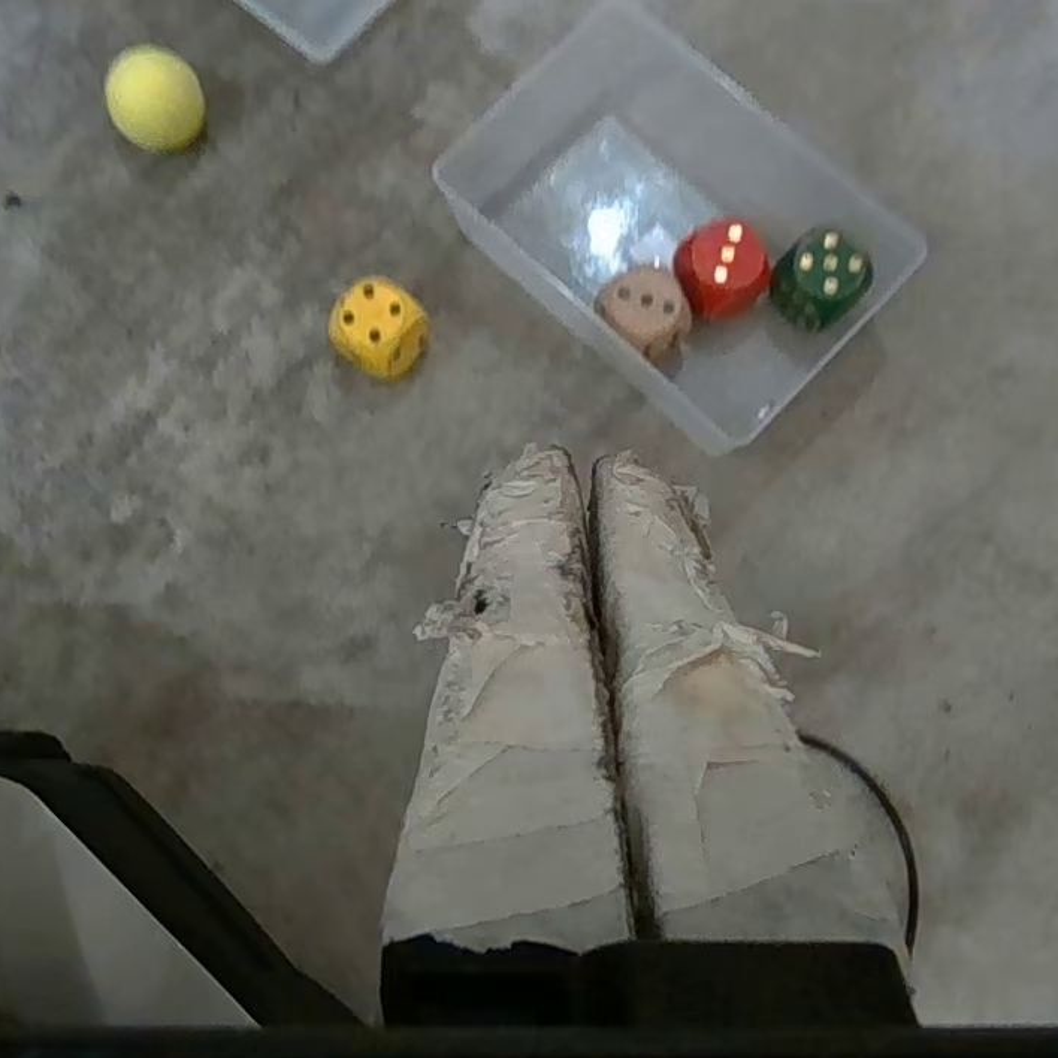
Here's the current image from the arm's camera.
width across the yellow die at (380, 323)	6.3 cm
